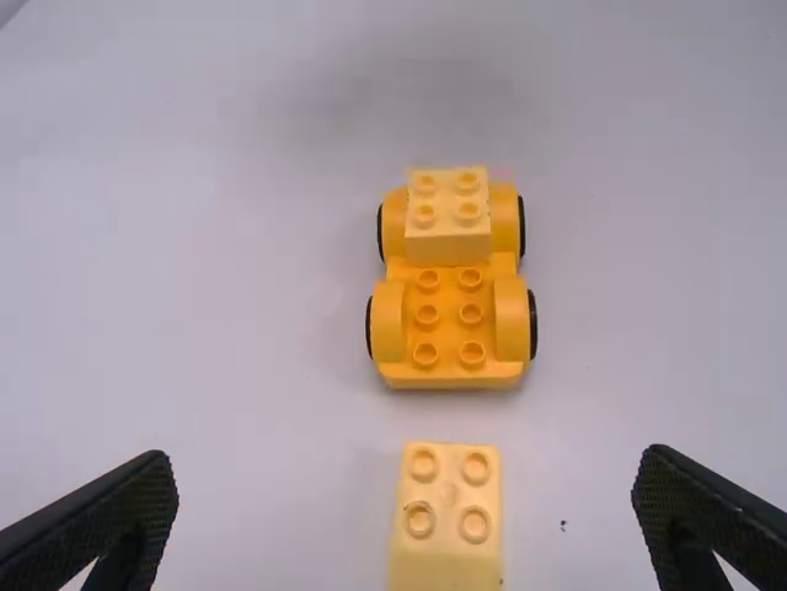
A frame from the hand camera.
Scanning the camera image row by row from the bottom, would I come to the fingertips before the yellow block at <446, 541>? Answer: no
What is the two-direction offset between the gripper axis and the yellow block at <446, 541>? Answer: right by 12 mm, down by 49 mm
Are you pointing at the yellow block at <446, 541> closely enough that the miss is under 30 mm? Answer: no
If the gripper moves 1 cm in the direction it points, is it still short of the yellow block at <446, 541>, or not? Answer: yes
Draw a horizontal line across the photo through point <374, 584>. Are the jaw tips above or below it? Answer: above
